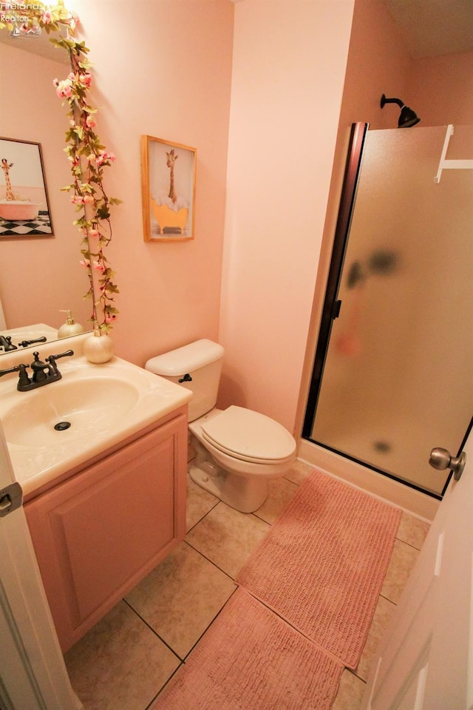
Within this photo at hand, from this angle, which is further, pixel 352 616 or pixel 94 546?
pixel 352 616

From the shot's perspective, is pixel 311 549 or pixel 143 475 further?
pixel 311 549

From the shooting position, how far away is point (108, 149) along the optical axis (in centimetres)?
123

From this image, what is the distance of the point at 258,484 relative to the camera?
1665 millimetres

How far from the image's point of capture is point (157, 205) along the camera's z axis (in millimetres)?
1450

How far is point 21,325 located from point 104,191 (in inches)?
23.5

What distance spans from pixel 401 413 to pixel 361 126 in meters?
1.43

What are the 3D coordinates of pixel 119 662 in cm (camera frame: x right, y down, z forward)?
(-40, 105, 110)

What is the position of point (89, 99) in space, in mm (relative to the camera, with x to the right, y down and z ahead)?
(-515, -896, 1127)

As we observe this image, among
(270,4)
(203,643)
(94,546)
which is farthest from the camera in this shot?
(270,4)

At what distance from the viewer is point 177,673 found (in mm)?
1080

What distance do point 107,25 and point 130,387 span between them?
1.26m

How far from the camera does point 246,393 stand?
213 cm

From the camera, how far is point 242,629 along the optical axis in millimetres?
1208

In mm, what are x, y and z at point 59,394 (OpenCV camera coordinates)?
(-619, 138, 1123)

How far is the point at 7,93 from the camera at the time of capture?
3.06 ft

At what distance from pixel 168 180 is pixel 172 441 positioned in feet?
3.78

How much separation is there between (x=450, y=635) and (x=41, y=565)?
2.86ft

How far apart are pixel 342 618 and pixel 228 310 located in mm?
1604

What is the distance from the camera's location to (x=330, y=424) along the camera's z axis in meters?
2.01

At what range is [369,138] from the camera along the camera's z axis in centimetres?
147

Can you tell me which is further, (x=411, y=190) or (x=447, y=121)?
(x=447, y=121)

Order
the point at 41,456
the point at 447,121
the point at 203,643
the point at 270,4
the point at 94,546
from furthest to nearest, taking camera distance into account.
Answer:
the point at 447,121, the point at 270,4, the point at 203,643, the point at 94,546, the point at 41,456
